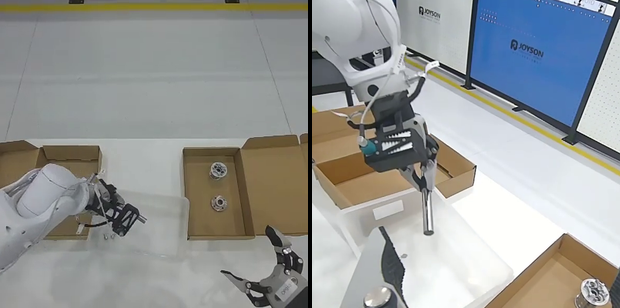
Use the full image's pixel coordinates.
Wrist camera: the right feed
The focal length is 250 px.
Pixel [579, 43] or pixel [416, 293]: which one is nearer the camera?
Pixel [416, 293]
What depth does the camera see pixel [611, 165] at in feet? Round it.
6 ft
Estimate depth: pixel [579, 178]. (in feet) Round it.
6 ft
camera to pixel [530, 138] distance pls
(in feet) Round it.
7 ft
